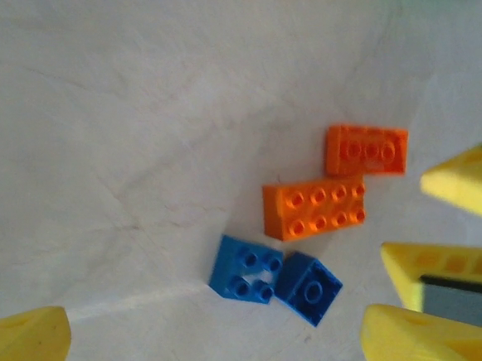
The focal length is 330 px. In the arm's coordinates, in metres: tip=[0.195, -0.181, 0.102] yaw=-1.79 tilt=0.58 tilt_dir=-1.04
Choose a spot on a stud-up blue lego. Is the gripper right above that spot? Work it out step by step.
Stud-up blue lego: pixel (246, 269)
Going straight down, the gripper lands at: (141, 256)
Gap right in the picture ≈ 0.051 m
Gap up in the picture ≈ -0.009 m
Picture right, in the arm's axes = (cos(yaw), sin(yaw)) = (cos(-1.79), sin(-1.79)) = (-0.217, -0.976)
Picture up, in the arm's axes = (-sin(yaw), cos(yaw)) = (0.976, -0.217)
Move = gap right × picture right + gap up × picture up = 0.051 × (-0.217, -0.976) + (-0.009) × (0.976, -0.217) = (-0.020, -0.048) m
Target = tip + move = (0.195, -0.181) + (-0.020, -0.048) = (0.175, -0.229) m
Length of the move = √((-0.020)² + (-0.048)²) = 0.052 m
Lined up (within 0.02 m)? 0.052 ≥ 0.02, so no
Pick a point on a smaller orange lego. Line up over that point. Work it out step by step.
Smaller orange lego: pixel (302, 210)
Going straight down, the gripper lands at: (141, 256)
Gap right in the picture ≈ 0.086 m
Gap up in the picture ≈ 0.021 m
Picture right, in the arm's axes = (cos(yaw), sin(yaw)) = (cos(-1.79), sin(-1.79)) = (-0.217, -0.976)
Picture up, in the arm's axes = (-sin(yaw), cos(yaw)) = (0.976, -0.217)
Move = gap right × picture right + gap up × picture up = 0.086 × (-0.217, -0.976) + 0.021 × (0.976, -0.217) = (0.002, -0.088) m
Target = tip + move = (0.195, -0.181) + (0.002, -0.088) = (0.197, -0.269) m
Length of the move = √(0.002² + (-0.088)²) = 0.088 m
Already lined up (within 0.02 m)? 0.088 ≥ 0.02, so no
